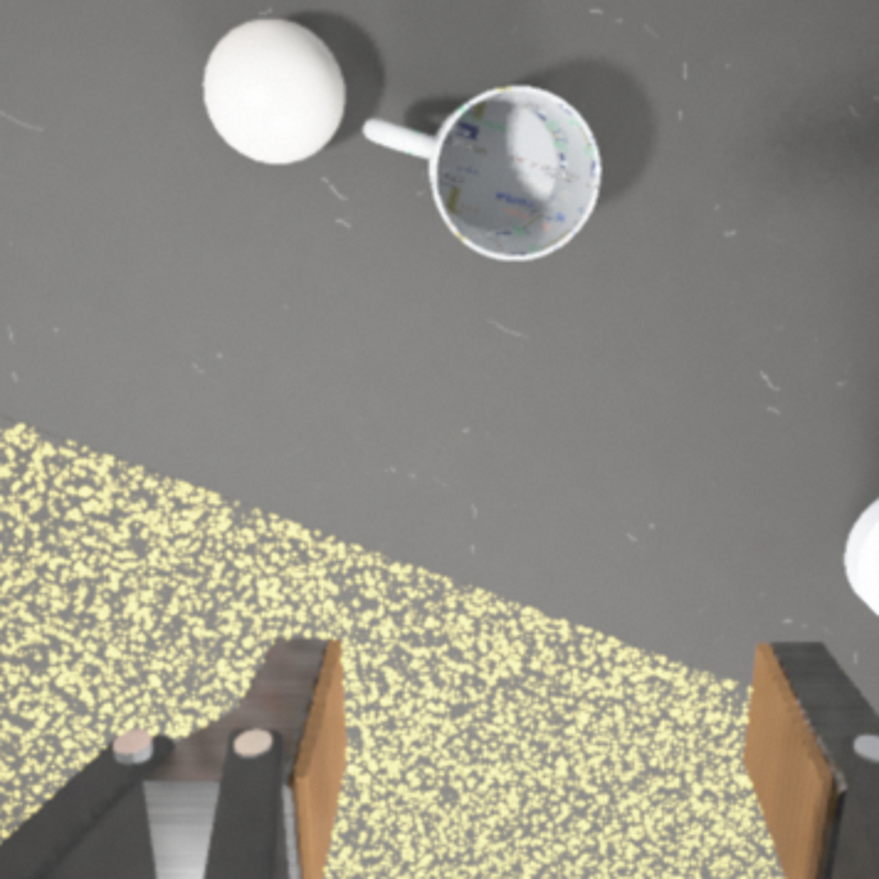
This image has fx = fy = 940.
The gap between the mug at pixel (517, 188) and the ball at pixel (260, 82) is 14 millimetres.
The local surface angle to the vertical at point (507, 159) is 90°.
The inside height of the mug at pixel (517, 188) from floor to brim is 88 millimetres.
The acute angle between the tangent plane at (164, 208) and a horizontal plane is 0°.
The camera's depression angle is 71°.
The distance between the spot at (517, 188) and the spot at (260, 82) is 151 millimetres.
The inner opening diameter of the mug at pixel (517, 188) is 74 millimetres.
